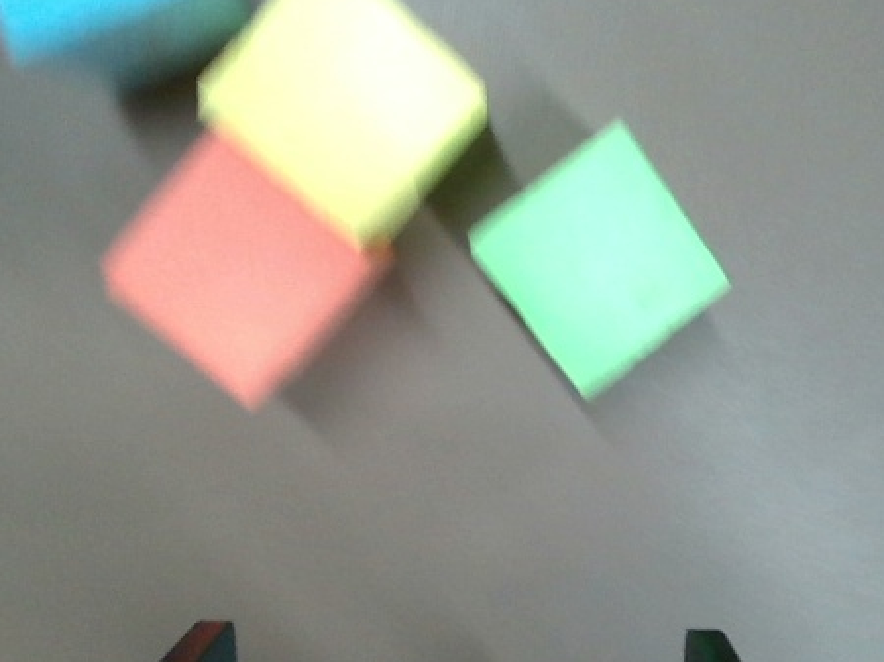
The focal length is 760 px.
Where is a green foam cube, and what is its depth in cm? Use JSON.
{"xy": [596, 258], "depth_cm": 23.7}
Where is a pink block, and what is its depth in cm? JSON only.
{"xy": [224, 264], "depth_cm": 23.6}
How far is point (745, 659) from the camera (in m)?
0.33
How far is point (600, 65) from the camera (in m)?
0.28
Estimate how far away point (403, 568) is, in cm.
32.0
